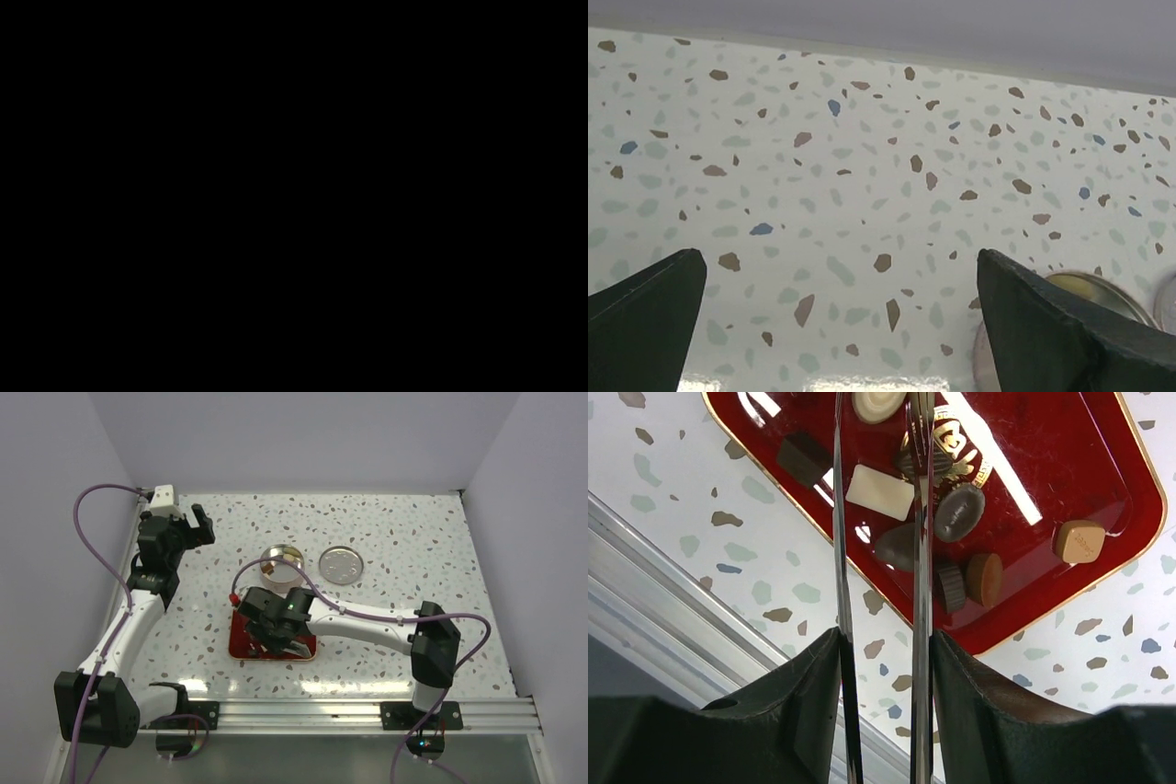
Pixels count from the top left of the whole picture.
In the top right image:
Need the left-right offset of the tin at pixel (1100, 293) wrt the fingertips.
right: 0.204 m

